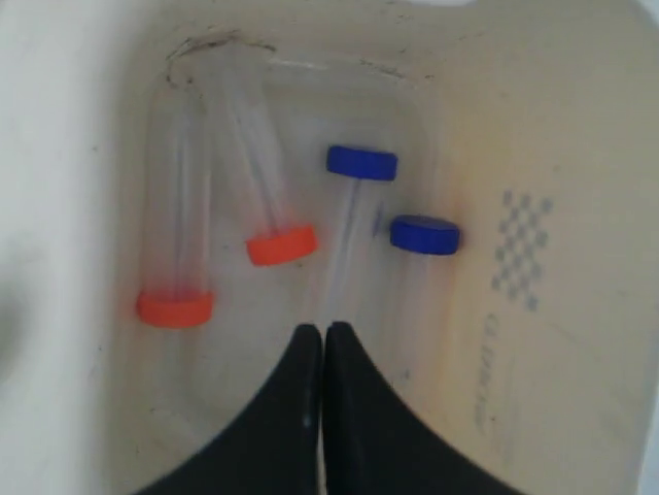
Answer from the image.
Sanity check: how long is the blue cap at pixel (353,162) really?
About 3.6 cm, I think.
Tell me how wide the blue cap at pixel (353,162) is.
My estimate is 1.5 cm.
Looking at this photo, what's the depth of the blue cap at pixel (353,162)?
I'd estimate 25.0 cm.
